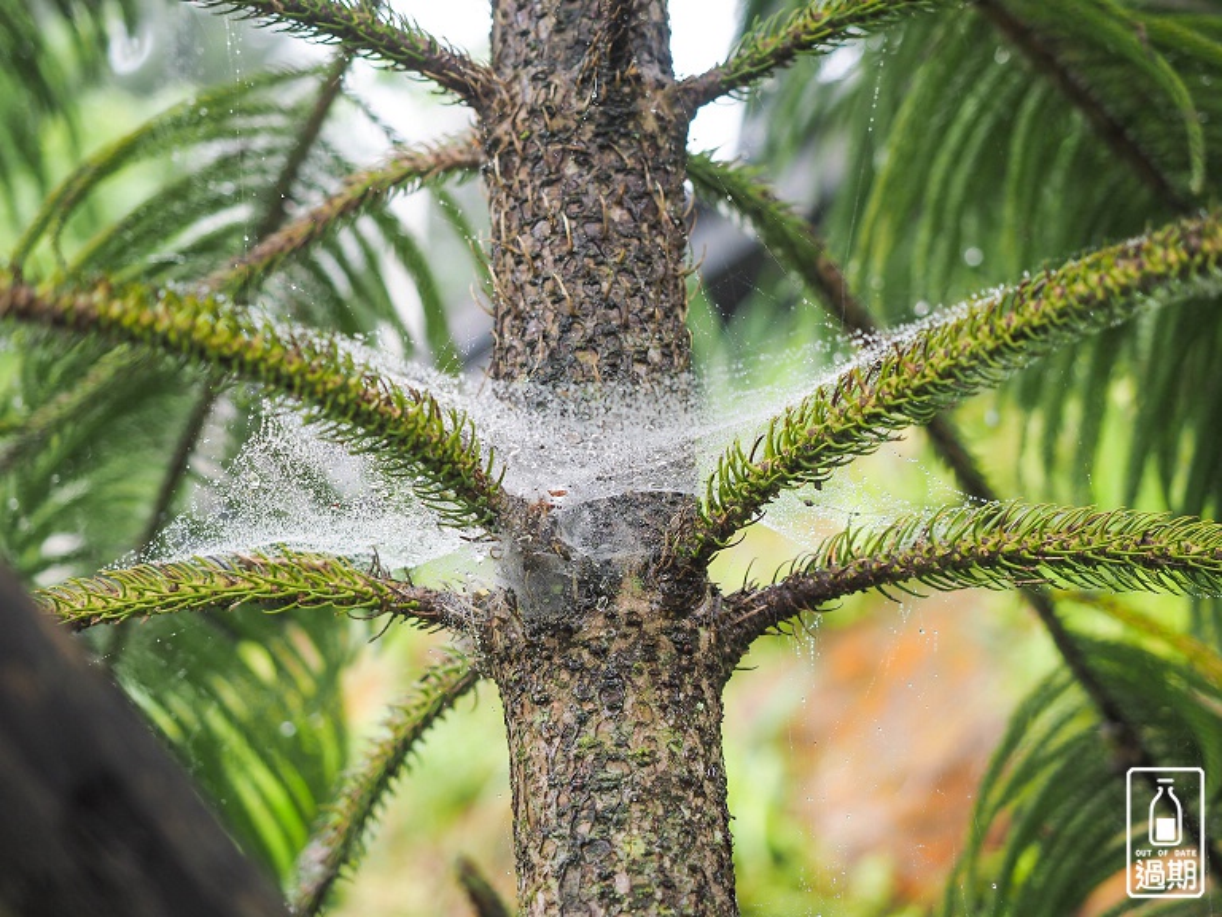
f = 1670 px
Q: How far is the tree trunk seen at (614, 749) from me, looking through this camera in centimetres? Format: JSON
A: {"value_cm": 56.5}
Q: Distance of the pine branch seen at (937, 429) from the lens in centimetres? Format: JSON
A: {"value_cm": 77.4}
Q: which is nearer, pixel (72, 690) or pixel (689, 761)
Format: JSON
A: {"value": "pixel (72, 690)"}
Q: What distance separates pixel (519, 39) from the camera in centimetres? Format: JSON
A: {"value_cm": 64.9}
